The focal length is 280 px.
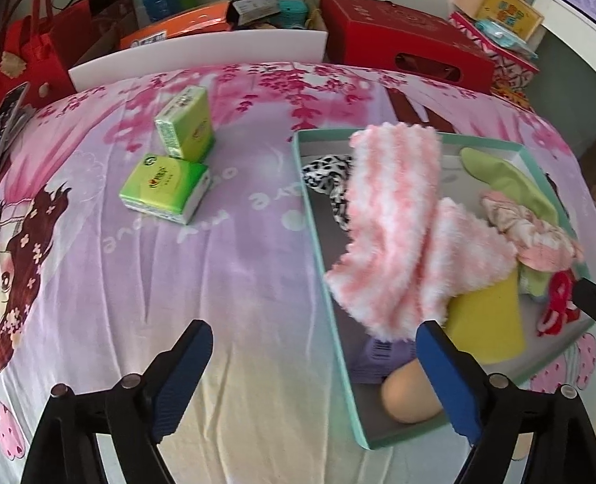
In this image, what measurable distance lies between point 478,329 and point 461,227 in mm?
72

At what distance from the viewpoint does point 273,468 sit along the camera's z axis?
0.430 feet

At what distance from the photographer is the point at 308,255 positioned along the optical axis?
199 millimetres

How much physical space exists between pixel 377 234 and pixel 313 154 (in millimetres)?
117

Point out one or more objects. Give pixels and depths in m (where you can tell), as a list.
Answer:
- worktop (232, 280): 0.186 m
- pink fluffy cloth (398, 226): 0.146 m
- teal-rimmed tray (321, 226)
- yellow sponge (490, 322): 0.152 m

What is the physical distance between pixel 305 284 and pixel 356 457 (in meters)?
0.12

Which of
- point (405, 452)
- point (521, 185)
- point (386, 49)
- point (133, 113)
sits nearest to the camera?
point (405, 452)

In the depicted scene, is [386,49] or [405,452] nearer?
[405,452]

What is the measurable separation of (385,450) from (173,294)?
0.18 meters

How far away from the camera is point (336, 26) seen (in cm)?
38.5

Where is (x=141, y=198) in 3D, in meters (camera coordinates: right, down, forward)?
(-0.119, -0.033, 0.188)

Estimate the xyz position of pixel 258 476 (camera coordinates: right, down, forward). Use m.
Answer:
(-0.027, 0.145, 0.128)

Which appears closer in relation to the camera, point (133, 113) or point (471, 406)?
point (471, 406)

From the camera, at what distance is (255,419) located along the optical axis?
14.6 centimetres

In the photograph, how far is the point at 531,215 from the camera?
0.559 feet

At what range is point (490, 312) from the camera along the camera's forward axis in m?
0.15

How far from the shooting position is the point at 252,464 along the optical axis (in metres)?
0.13

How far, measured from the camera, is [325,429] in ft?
0.48
